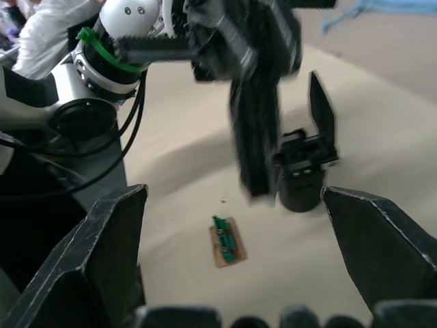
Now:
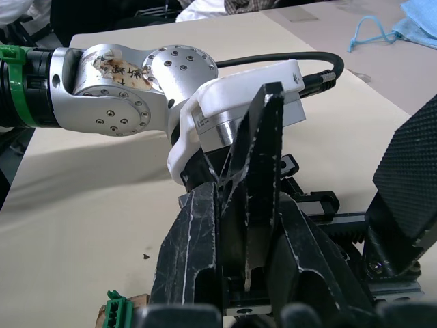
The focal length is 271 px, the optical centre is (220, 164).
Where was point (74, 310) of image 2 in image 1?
[196, 233]
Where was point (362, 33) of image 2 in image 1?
[332, 15]
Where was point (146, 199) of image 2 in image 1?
[211, 173]
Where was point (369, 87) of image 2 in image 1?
[341, 61]
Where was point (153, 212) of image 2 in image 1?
[218, 179]
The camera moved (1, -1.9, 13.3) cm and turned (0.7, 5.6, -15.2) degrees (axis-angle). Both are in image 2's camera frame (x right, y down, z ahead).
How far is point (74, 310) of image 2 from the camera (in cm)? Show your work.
In image 1: (196, 233)
Lens distortion: small
With the camera's turn undone = (196, 233) rotated by (-0.7, -5.6, 15.2) degrees = (151, 225)
Shift in y = 225 − 310 = -85 px
Pixels from centre = 225 − 164 = 61 px
Depth = (focal length × move down − pixels from centre × move ahead) / shift = (271 × (-1.9) − 61 × 13.3) / (-85) = (-514.9 − 811.3) / (-85) = -1326.2 / (-85) = 15.6 cm
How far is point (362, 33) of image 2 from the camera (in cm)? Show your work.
In image 1: (332, 15)
Lens distortion: small
With the camera's turn undone = (332, 15) rotated by (-0.7, -5.6, 15.2) degrees = (334, 55)
Shift in x = 334 − 362 = -28 px
Pixels from centre = 334 − 220 = 114 px
Depth = (focal length × move right − pixels from centre × move ahead) / shift = (271 × 1 − 114 × 13.3) / (-28) = (271 − 1516.2) / (-28) = -1245.2 / (-28) = 44.5 cm
